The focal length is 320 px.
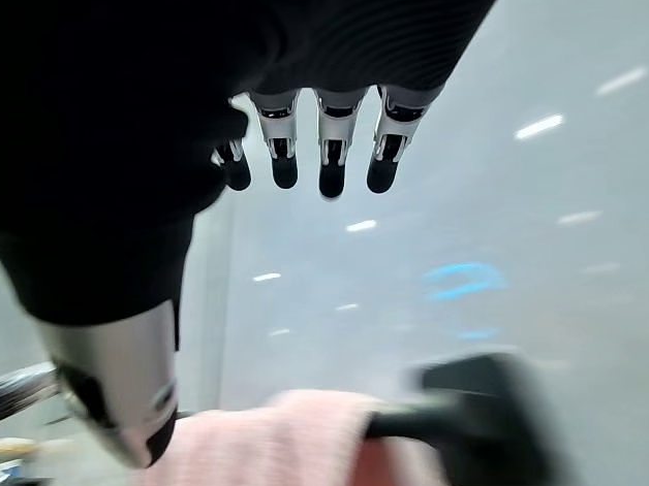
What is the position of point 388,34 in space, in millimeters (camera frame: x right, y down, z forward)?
(14, -47, 77)

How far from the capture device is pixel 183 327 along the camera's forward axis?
452 millimetres

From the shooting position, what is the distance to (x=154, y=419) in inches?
2.70

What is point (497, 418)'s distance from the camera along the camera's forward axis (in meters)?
0.161

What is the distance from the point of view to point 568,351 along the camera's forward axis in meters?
0.186

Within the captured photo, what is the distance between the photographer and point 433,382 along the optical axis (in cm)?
20.3

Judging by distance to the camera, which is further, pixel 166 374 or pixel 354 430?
pixel 354 430

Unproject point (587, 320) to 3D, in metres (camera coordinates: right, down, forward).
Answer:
(0.148, 0.044, 0.188)

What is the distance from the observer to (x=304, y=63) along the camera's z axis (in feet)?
0.266

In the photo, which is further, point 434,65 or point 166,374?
point 434,65

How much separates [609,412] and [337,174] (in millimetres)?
186

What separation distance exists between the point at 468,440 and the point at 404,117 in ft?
0.505

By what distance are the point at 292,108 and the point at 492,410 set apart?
0.583 feet

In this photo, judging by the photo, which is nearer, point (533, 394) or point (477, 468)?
point (477, 468)

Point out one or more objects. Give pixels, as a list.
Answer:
- towel (272, 446)
- bracket (478, 405)

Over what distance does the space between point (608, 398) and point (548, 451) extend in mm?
41

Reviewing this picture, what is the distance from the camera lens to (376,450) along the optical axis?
0.594 feet

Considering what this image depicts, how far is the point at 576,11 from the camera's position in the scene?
0.298 metres
